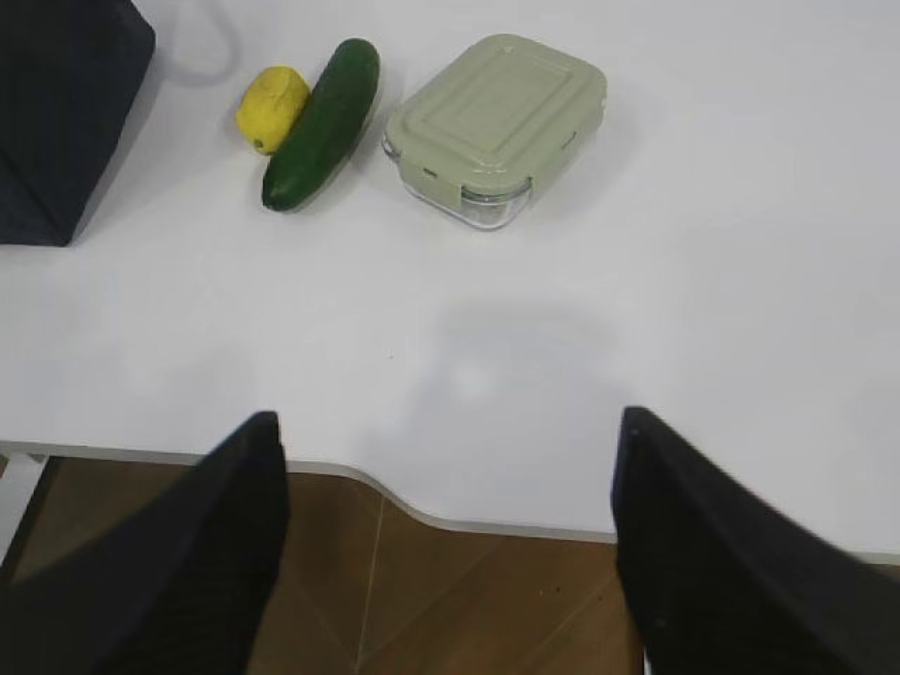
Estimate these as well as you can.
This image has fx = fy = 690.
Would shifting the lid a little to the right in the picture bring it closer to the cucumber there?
no
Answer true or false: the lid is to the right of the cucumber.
true
